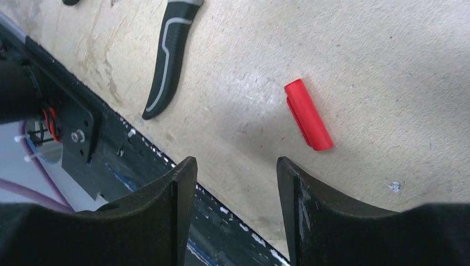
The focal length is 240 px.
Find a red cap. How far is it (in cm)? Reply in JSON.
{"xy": [308, 114], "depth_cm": 13.4}
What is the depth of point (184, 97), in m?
0.182
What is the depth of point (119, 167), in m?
0.246
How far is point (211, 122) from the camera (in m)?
0.177
